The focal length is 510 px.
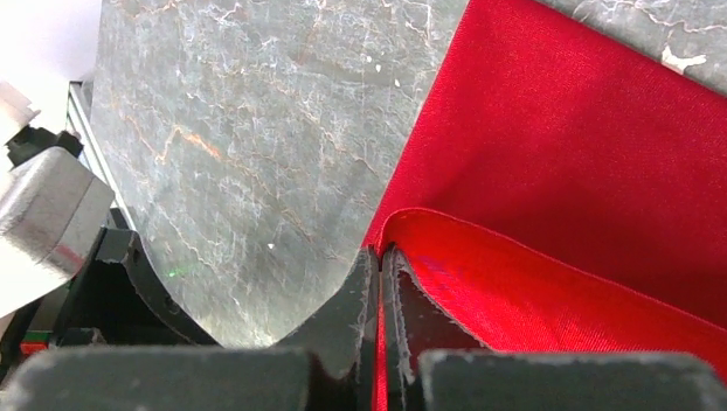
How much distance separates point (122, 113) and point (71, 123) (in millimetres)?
197

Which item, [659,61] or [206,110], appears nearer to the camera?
[659,61]

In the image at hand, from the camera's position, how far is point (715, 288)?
12.3 cm

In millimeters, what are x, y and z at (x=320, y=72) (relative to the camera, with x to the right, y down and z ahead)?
(-20, -65, 248)

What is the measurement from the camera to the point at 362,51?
223 millimetres

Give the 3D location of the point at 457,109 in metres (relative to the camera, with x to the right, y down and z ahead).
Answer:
(0.034, -0.034, 0.179)

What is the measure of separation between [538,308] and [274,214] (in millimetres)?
182

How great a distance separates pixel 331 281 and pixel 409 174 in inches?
3.43

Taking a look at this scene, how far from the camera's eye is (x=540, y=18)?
155mm

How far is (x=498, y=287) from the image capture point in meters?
0.154

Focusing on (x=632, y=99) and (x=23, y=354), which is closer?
(x=632, y=99)

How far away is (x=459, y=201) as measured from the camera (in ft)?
0.587

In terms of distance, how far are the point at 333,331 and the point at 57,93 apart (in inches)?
26.53

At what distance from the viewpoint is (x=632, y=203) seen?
0.449ft

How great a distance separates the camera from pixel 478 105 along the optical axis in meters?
0.173

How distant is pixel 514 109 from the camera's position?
16.3cm

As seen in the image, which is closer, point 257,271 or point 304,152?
point 304,152
